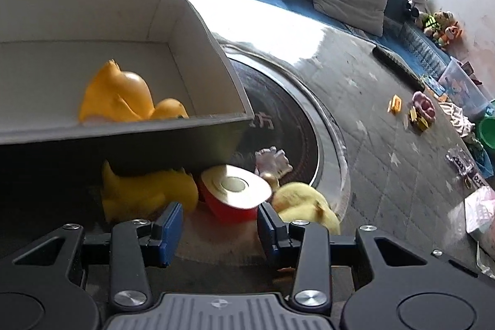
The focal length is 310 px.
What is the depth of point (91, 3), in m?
0.28
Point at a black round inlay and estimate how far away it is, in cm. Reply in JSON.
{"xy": [0, 314], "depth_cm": 4.5}
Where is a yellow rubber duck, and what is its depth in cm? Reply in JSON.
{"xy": [129, 198], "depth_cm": 19.1}
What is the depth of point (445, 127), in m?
0.56
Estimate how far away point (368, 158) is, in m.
0.37
